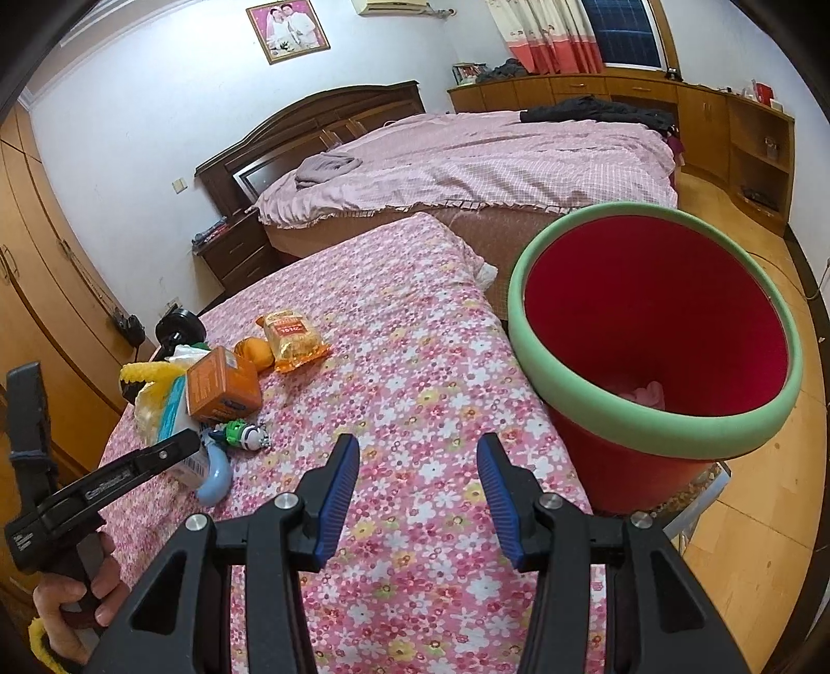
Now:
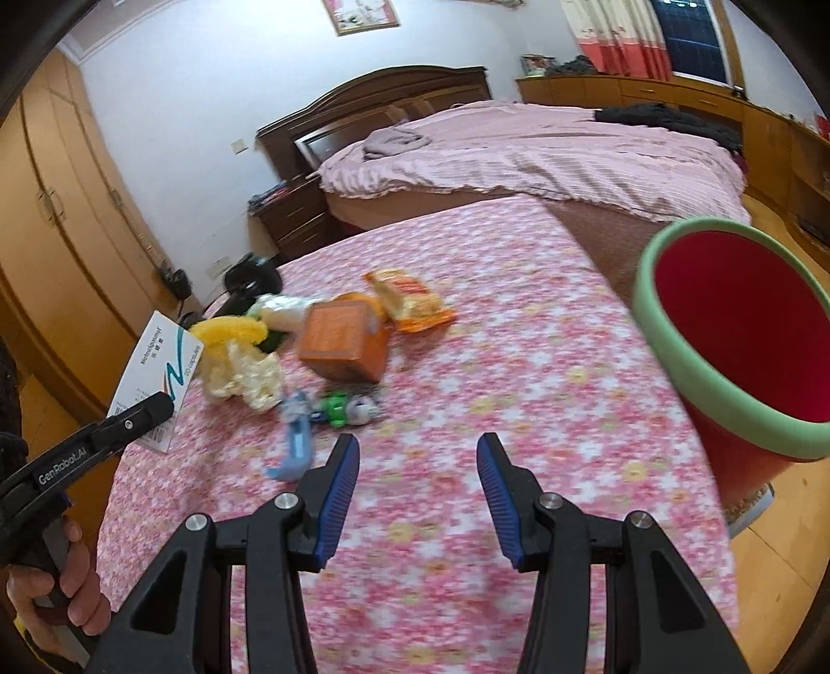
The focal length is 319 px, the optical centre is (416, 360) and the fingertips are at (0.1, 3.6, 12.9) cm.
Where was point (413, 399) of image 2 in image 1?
[290, 433]
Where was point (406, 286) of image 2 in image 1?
[286, 328]
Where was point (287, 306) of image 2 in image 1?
[184, 358]
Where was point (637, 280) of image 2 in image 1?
[508, 287]
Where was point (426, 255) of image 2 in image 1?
[319, 291]
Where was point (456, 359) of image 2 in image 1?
[326, 391]
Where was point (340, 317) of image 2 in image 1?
[207, 369]
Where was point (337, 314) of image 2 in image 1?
[205, 368]
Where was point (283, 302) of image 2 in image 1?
[186, 353]
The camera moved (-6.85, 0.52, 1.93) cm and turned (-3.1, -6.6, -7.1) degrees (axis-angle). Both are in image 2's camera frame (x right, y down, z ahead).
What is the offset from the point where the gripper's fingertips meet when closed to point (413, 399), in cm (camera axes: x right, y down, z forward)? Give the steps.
Same point in image 1: (290, 433)
Lens distortion: too large to triangulate
Depth ≈ 20.5 cm
Right of the camera = (x - centre x) * depth / focal length = (413 - 416) * 20.5 / 319 = -0.2 cm
Down from the camera = (y - centre y) * depth / focal length = (399 - 360) * 20.5 / 319 = 2.5 cm
Offset = (right, down, depth) - fingertips = (-0.2, 2.5, 20.5) - (0.1, 3.6, 12.9) = (-0.3, -1.1, 7.6) cm
If I closed now, would that point be between the fingertips? no
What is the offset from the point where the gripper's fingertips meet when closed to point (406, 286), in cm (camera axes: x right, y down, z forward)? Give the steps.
Same point in image 1: (286, 328)
Lens distortion: too large to triangulate
Depth ≈ 24.8 cm
Right of the camera = (x - centre x) * depth / focal length = (406 - 416) * 24.8 / 319 = -0.8 cm
Down from the camera = (y - centre y) * depth / focal length = (286 - 360) * 24.8 / 319 = -5.8 cm
Offset = (right, down, depth) - fingertips = (-0.8, -5.8, 24.8) - (0.1, 3.6, 12.9) = (-0.9, -9.4, 11.9) cm
If I closed now, would that point be between the fingertips? no
